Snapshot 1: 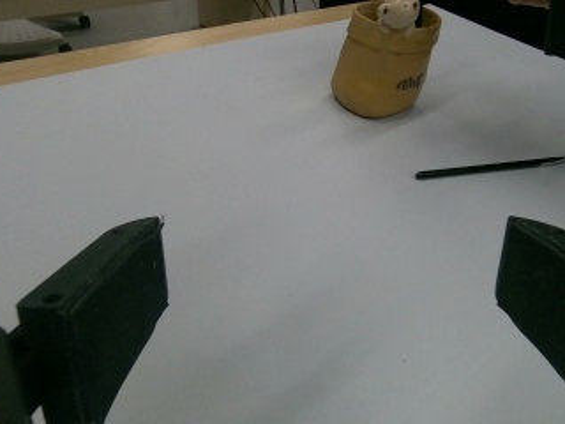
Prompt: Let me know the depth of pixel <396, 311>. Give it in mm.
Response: 204 millimetres.

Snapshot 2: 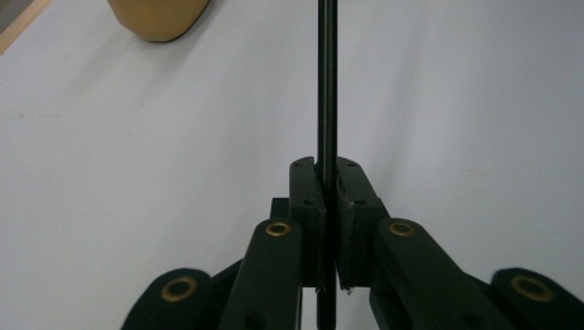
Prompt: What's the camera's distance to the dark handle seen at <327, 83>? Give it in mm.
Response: 80 millimetres.

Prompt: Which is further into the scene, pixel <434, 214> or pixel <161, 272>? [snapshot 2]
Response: Pixel <161, 272>.

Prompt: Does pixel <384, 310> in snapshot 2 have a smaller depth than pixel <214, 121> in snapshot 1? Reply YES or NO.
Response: YES.

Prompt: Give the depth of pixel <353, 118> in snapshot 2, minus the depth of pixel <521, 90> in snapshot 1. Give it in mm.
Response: -234 millimetres.

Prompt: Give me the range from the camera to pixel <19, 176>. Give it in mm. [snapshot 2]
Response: 218 millimetres.

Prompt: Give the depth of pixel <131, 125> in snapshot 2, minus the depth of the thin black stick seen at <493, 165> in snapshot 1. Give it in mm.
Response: -84 millimetres.

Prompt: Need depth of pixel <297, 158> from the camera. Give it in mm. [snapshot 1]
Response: 292 millimetres.

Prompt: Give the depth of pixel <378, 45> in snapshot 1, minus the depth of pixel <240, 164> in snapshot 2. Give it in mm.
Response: 121 millimetres.

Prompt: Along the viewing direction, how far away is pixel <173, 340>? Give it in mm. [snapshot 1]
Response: 185 millimetres.

